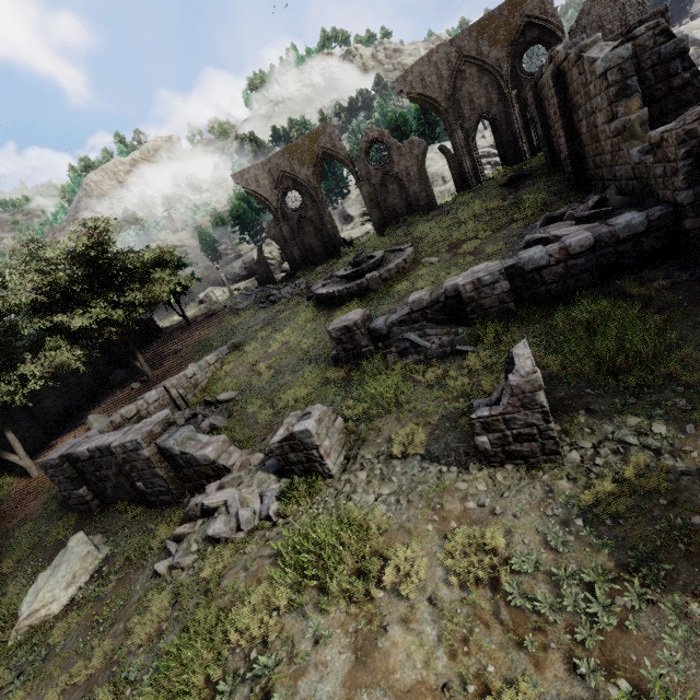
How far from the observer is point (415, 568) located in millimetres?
5367

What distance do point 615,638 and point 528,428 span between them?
2.84m

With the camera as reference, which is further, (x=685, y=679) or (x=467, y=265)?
(x=467, y=265)

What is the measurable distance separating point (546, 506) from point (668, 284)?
6623 mm

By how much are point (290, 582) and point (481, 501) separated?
11.3 ft

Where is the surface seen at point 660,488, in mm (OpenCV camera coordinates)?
(4610, 2057, 5203)

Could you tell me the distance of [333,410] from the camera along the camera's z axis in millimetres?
8805

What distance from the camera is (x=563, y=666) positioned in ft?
13.7

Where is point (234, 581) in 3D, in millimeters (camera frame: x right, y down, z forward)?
(-2013, 4035, 6105)

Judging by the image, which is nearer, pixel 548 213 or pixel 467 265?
pixel 548 213

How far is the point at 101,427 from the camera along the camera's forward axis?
1351 centimetres

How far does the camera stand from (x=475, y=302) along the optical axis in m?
10.4

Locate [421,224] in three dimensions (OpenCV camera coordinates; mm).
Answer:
(5085, -8889, 24844)

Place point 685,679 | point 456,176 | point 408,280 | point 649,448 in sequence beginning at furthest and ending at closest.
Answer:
point 456,176
point 408,280
point 649,448
point 685,679

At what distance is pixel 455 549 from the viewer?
5562 millimetres

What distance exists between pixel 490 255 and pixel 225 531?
13.8 meters

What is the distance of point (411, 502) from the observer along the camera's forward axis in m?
6.68

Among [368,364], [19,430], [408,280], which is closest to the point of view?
[368,364]

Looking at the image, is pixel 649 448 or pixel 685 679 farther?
pixel 649 448

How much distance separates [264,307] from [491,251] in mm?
16711

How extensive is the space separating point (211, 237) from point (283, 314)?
1969 inches

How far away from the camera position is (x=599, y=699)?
12.6 feet

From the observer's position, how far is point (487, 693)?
4172 mm
